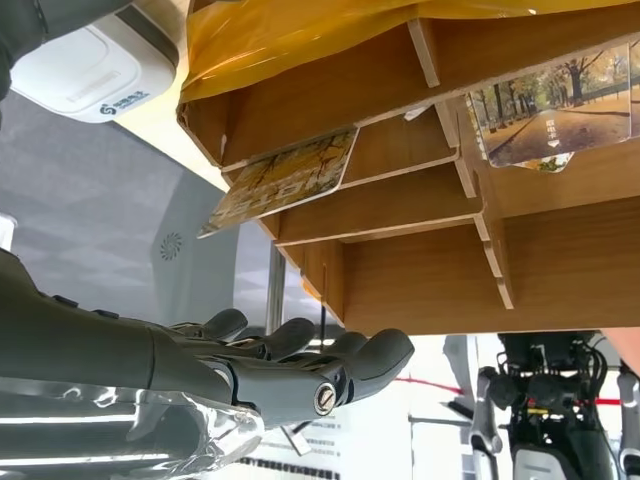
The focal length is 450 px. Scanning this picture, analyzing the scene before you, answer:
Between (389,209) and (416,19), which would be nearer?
(416,19)

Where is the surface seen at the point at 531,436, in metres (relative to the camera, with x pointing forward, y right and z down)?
(1.688, 0.765, 0.716)

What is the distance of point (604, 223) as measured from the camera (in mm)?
228

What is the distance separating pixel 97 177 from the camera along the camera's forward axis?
1.998m

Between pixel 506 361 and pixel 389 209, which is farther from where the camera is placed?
pixel 506 361

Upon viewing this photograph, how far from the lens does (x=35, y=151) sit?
5.859ft

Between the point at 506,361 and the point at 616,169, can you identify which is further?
the point at 506,361

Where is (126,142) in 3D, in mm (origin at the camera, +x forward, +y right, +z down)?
(1714, -774, -390)

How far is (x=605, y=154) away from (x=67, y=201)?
253.2cm

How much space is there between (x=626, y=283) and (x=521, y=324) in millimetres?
48

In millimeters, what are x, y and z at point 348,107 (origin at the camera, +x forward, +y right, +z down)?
(169, 10, -50)

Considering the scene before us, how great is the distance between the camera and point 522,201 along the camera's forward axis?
242mm

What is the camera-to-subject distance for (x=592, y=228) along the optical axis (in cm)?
23.0

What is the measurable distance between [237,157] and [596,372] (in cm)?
179.9

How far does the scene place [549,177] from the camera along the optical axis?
0.227 metres

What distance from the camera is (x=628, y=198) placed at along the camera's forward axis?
226 millimetres

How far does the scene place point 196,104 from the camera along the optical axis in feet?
0.631

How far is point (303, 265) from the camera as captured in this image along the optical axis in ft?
0.831

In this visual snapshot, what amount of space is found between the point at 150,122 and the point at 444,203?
0.714 feet

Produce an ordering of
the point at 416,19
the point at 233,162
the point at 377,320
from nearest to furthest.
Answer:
the point at 416,19, the point at 233,162, the point at 377,320

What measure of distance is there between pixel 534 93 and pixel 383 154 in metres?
0.068

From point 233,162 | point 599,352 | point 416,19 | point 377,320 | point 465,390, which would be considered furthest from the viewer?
point 465,390

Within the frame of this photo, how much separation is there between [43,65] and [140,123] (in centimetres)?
9.9
